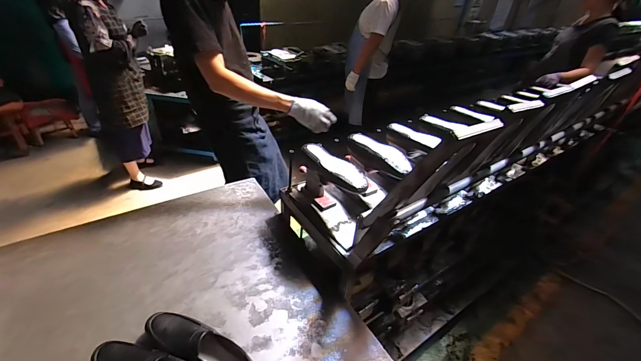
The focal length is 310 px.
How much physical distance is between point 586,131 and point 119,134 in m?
2.805

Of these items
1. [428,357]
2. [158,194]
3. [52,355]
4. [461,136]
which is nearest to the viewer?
[461,136]

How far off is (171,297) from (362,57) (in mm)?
1986

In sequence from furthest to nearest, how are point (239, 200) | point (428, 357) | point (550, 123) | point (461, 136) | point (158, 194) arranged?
point (158, 194) → point (428, 357) → point (239, 200) → point (550, 123) → point (461, 136)

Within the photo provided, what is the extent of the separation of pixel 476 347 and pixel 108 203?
2462mm

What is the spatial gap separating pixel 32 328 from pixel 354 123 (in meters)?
2.214

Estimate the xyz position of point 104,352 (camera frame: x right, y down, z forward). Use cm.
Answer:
(-46.3, 36.8, 65.7)

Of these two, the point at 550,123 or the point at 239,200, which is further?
the point at 239,200

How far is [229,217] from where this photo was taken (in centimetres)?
109.7

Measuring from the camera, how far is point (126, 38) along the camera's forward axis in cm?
193.3

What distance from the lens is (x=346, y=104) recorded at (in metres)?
2.599

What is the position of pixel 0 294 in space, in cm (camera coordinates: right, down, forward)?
(-82.2, 29.2, 78.7)

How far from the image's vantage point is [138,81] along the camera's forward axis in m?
2.025

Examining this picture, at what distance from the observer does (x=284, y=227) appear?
109.7cm

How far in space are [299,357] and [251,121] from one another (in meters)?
0.929

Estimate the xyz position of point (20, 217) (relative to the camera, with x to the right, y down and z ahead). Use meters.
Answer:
(-1.941, 0.239, 1.983)

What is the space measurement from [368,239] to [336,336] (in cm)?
27.5

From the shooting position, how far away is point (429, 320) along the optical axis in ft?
4.963

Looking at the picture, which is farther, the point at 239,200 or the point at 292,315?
the point at 239,200

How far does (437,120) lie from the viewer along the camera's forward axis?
4.025ft

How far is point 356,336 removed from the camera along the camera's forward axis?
77.9cm

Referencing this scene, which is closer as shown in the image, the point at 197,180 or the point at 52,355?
the point at 52,355

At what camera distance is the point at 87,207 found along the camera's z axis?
82.63 inches
